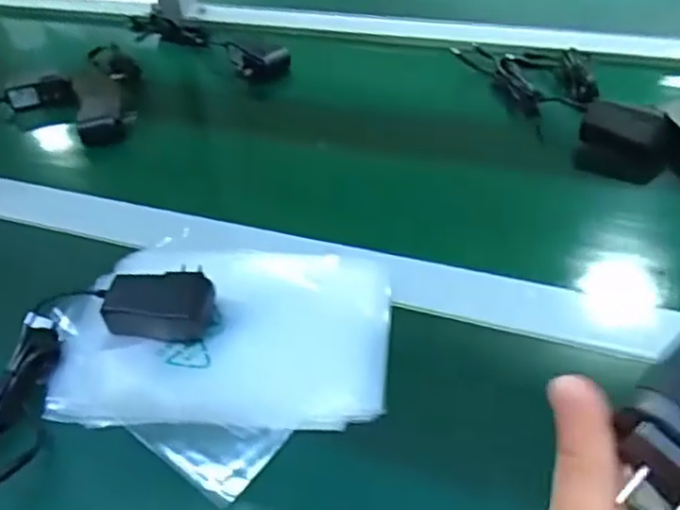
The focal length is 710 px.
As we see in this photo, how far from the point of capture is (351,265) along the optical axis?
20.67 inches

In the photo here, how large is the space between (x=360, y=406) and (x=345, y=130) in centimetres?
50.3

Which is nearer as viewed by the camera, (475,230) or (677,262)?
(475,230)

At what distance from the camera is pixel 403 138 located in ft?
2.89

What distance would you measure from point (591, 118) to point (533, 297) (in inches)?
8.04

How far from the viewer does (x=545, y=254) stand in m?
0.90

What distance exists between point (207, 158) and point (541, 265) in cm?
52.6

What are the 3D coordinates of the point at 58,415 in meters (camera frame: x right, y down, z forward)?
(-0.183, 0.104, 0.463)

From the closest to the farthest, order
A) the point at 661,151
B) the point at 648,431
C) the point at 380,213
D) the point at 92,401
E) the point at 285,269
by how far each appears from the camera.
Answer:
the point at 648,431
the point at 92,401
the point at 285,269
the point at 661,151
the point at 380,213

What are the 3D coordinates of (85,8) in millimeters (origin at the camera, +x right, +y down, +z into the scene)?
(-368, -356, 1032)

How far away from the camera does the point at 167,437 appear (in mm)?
426

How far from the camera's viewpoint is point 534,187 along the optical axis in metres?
0.87

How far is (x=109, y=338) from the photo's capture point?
0.50 m

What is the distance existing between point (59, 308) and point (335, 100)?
0.46 m

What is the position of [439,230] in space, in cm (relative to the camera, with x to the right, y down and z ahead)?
(12.0, -2.9, 86.3)

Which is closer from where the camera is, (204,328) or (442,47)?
(204,328)

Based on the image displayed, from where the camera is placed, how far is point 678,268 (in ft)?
4.44

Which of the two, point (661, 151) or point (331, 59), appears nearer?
point (661, 151)

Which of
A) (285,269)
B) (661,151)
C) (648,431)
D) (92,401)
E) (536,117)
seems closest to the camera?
(648,431)

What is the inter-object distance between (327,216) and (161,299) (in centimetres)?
35.1

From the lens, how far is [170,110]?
110.1cm

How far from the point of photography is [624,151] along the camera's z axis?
0.66 m

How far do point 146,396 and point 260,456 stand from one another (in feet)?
0.31
